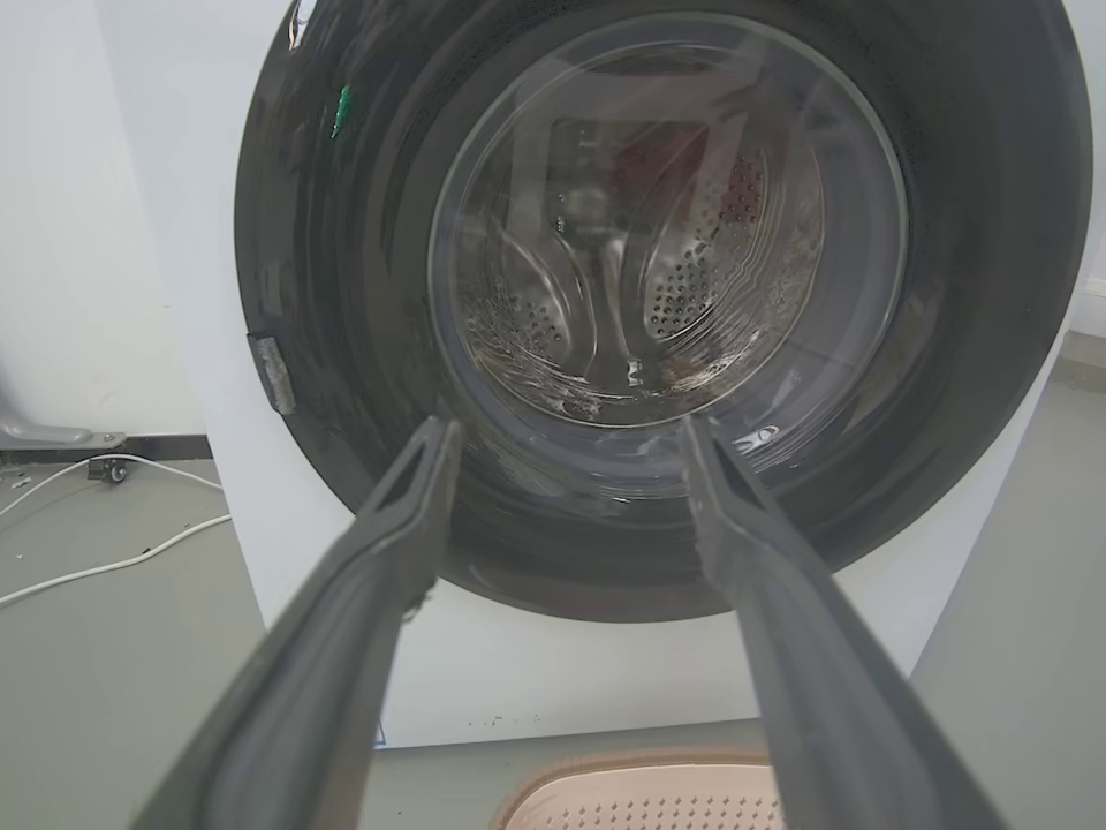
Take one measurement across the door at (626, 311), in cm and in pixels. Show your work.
Real span ≈ 47.9 cm
Edges: (243, 311), (1065, 311)
Span in the image = 1065 − 243 = 822 px
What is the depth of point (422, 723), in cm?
52.4
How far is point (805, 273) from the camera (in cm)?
40.6
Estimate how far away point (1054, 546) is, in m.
0.858
